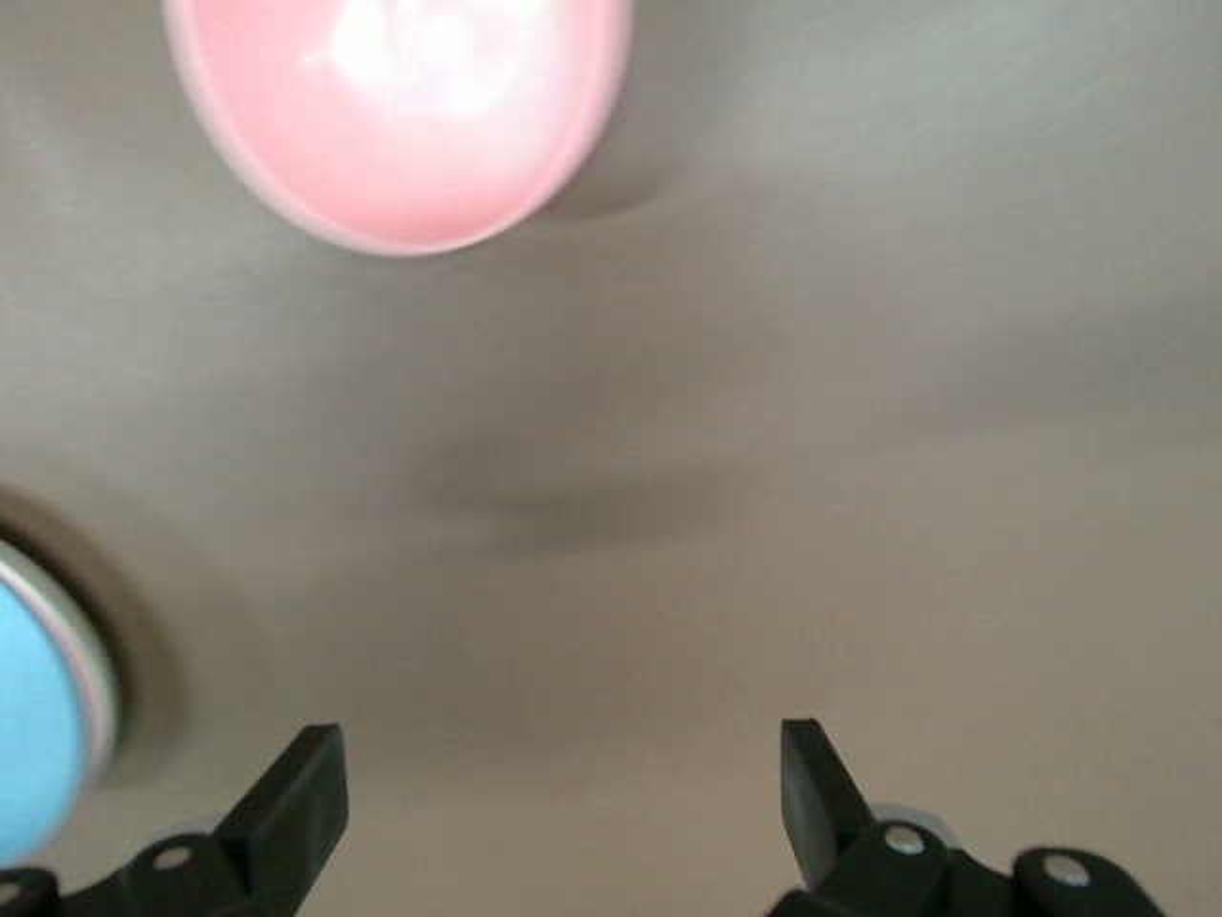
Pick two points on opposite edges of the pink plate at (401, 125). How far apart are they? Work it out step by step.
Actual size ~ 13.3 cm
Opposite edges: (205, 127), (602, 127)
Apparent size = 602 - 205 = 397 px
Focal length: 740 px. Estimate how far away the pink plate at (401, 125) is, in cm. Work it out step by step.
Distance from the camera = focal length * actual size / apparent size = 740 * 13.3 / 397 = 24.8 cm
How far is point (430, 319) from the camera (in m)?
0.307
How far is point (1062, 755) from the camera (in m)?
0.337
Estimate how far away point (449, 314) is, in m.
0.305
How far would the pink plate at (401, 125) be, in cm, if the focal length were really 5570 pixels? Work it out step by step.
Distance from the camera = focal length * actual size / apparent size = 5570 * 13.3 / 397 = 186.6 cm
